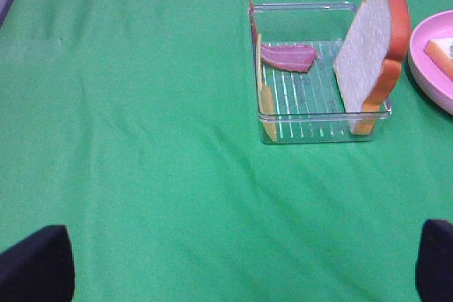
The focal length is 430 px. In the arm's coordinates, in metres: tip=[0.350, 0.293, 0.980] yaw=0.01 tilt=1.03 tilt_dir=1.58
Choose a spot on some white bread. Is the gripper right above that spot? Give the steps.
White bread: pixel (374, 49)
Where the gripper would land: below the image
Gap right in the image ≈ 0.129 m
Gap up in the image ≈ 0.274 m
Image right, in the arm's axes = (cos(yaw), sin(yaw)) = (cos(0.01), sin(0.01)) = (1.000, 0.010)
Image up, in the arm's axes = (-sin(yaw), cos(yaw)) = (-0.010, 1.000)
Move = gap right * image right + gap up * image up = 0.129 * (1.000, 0.010) + 0.274 * (-0.010, 1.000) = (0.126, 0.275) m
New position = tip + move = (0.350, 0.293) + (0.126, 0.275) = (0.476, 0.568) m
Length of the move = sqrt(0.126^2 + 0.275^2) = 0.302 m
Lined up (within 0.02 m)? 0.302 >= 0.02, so no
